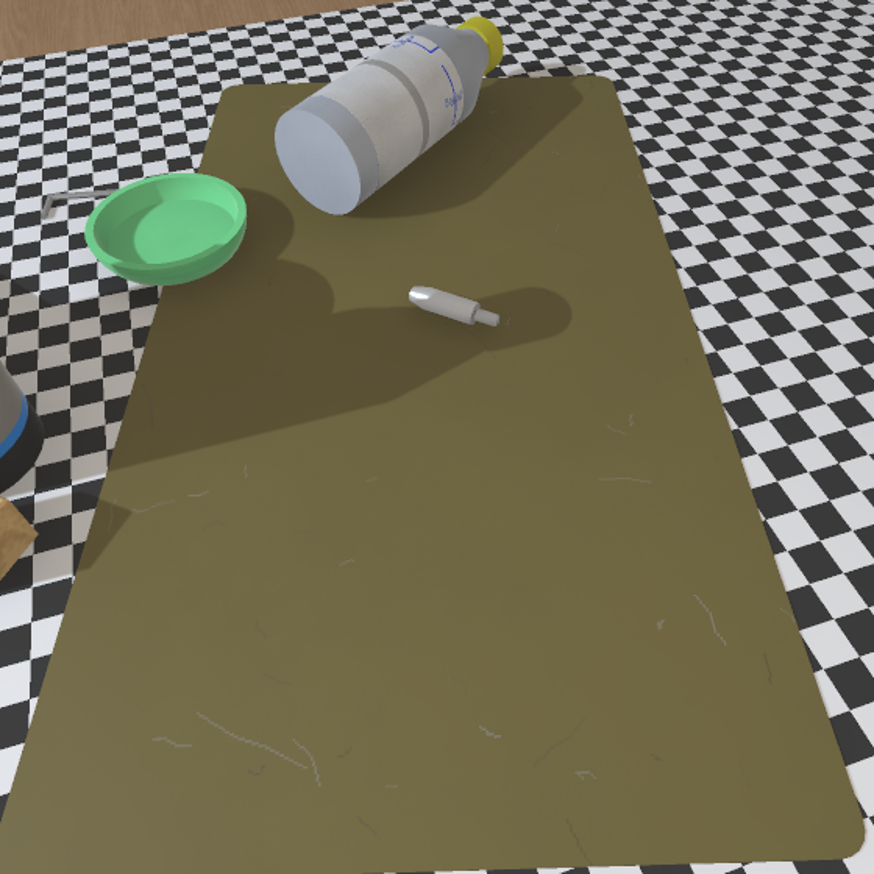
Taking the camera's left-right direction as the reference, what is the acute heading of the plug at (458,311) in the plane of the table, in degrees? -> 26
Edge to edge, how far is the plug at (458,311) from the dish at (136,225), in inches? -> 3.5
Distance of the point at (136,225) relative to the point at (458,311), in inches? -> 6.9
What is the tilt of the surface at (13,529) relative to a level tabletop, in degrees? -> 90
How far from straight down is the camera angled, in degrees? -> 38
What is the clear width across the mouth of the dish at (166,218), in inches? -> 2.7
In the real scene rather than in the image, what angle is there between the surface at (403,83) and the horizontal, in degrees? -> 35
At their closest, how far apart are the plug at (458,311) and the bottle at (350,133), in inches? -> 2.4
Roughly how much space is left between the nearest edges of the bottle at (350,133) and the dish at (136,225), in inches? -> 1.0
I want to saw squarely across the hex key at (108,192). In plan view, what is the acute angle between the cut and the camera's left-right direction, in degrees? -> 85
